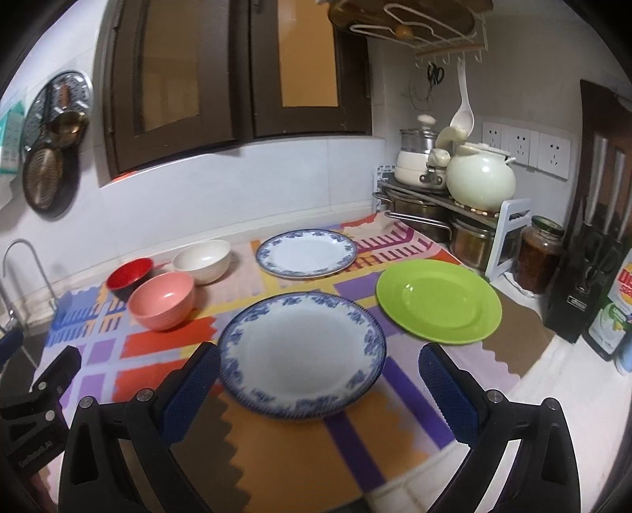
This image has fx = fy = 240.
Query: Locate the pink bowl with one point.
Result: (162, 299)
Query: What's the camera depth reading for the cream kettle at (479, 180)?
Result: Close to 347 millimetres.
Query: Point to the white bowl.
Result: (203, 254)
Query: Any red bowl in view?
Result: yes
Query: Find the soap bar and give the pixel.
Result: I can't spot any soap bar.
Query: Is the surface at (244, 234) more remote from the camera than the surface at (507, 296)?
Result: yes
